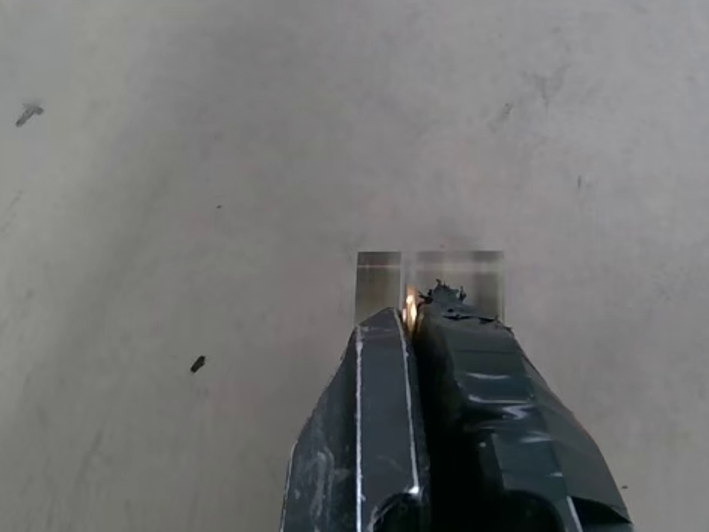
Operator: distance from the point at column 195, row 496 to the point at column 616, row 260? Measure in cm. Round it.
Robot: ~9 centimetres
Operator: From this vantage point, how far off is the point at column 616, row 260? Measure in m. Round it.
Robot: ~0.12 metres
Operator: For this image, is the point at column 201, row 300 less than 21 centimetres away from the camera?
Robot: Yes
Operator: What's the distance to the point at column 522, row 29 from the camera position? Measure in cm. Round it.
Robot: ~14 centimetres
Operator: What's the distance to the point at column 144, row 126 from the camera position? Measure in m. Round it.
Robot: ~0.15 metres
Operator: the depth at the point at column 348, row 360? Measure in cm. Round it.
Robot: ~8 centimetres
